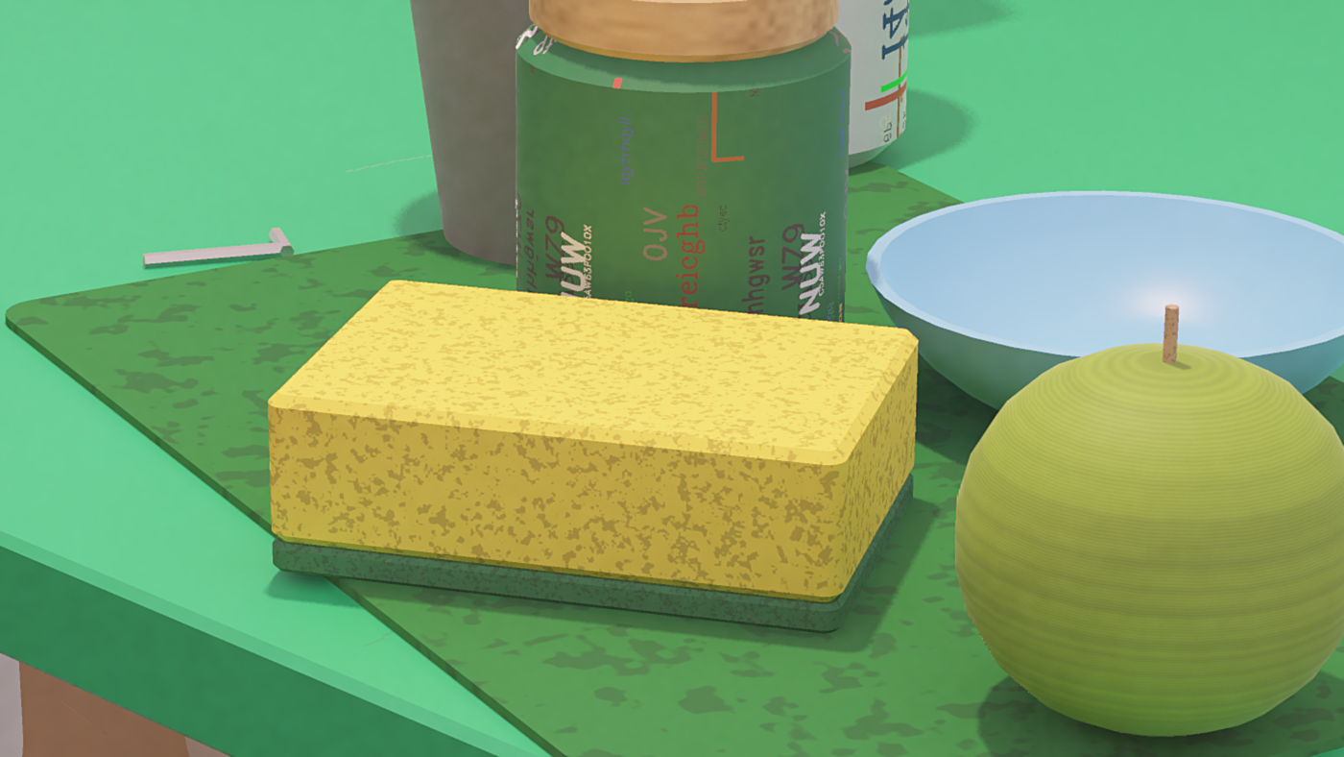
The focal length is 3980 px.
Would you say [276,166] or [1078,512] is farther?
[276,166]

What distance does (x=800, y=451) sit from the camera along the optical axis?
741 mm

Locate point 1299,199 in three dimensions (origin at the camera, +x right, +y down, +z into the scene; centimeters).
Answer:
(16.0, -4.6, 101.4)

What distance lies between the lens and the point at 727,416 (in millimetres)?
756

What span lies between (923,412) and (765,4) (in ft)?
0.343

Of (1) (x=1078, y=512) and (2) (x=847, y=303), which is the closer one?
(1) (x=1078, y=512)

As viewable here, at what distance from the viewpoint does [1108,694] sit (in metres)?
0.687

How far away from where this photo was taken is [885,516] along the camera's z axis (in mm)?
791

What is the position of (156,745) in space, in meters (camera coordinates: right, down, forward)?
(-0.248, 0.176, 1.912)

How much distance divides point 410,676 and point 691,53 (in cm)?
15.0

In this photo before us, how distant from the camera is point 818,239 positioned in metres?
0.836

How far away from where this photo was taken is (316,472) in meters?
0.767

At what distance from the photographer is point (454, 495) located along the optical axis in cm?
76.1

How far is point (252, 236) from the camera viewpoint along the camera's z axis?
97.8 centimetres

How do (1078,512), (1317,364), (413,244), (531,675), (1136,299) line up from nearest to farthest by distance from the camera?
(1078,512), (531,675), (1317,364), (1136,299), (413,244)

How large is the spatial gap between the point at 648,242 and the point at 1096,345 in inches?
4.88

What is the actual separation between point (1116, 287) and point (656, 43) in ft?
0.491
